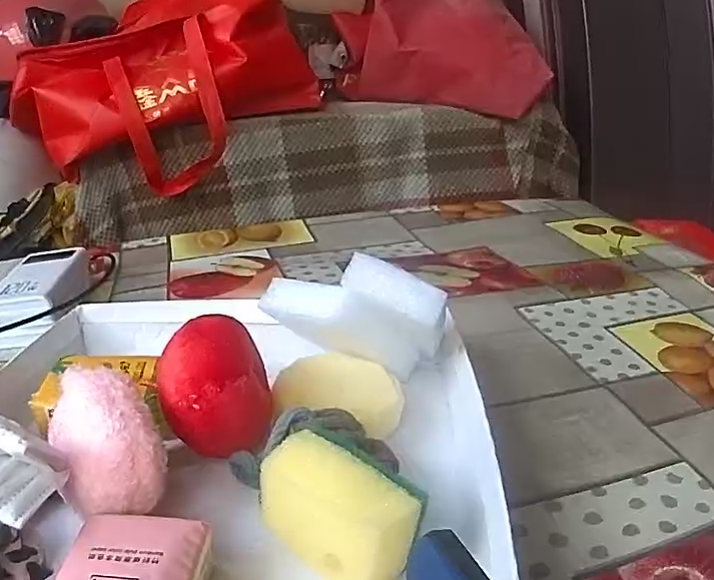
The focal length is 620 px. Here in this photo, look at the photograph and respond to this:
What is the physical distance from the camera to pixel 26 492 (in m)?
0.187

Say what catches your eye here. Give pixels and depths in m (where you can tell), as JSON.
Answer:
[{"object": "plaid-covered bench", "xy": [333, 152], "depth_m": 0.837}, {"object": "red ball", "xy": [213, 388], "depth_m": 0.258}, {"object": "white tray", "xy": [474, 443]}, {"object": "cable", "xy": [55, 310]}, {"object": "pale round sponge", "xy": [338, 393]}, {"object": "pink fluffy puff", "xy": [108, 453], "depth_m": 0.216}]

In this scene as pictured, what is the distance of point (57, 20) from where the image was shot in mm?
787

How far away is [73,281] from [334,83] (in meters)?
0.617

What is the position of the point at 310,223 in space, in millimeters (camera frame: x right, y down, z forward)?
(-52, -77, 719)

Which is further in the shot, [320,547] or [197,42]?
[197,42]

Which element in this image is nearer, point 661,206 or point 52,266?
point 52,266

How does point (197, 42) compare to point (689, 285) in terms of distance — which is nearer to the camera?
point (689, 285)

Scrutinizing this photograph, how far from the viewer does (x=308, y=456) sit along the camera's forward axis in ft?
0.715

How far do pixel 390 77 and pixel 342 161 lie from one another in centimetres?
14.7

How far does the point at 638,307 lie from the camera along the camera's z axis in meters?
0.477

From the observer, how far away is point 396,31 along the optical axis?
31.79 inches

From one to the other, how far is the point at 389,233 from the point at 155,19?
0.438m

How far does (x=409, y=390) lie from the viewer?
0.355m

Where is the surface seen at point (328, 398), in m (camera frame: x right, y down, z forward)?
(-0.013, 0.053, 0.301)

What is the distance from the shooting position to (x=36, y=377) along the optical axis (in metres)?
0.329

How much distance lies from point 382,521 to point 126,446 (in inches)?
4.01

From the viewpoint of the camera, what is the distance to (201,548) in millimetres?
196
